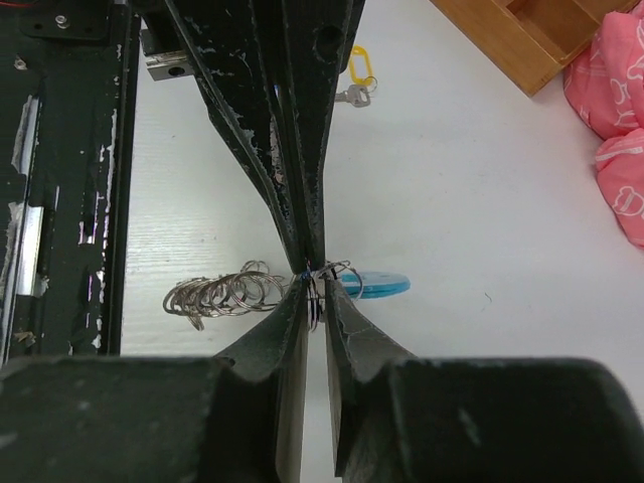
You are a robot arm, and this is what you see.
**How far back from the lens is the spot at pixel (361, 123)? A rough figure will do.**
0.38 meters

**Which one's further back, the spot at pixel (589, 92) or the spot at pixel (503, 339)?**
The spot at pixel (589, 92)

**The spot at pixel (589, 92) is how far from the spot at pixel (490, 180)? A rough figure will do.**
0.15 meters

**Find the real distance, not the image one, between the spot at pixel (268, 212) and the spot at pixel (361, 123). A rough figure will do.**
0.13 meters

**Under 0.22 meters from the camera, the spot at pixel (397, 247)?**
No

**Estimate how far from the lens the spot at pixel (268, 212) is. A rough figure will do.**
0.34 meters

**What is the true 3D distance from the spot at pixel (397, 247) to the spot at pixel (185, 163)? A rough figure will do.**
0.20 meters

